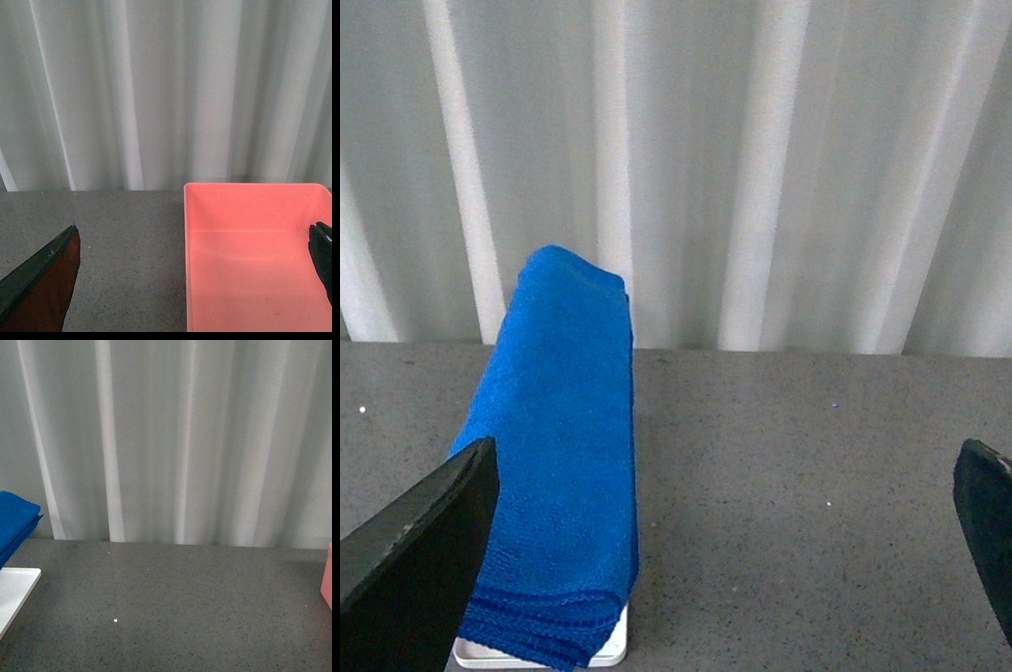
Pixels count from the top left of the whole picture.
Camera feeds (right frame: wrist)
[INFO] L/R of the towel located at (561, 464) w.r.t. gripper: left
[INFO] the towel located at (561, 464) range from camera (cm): 30
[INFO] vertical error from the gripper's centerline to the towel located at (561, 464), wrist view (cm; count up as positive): -13
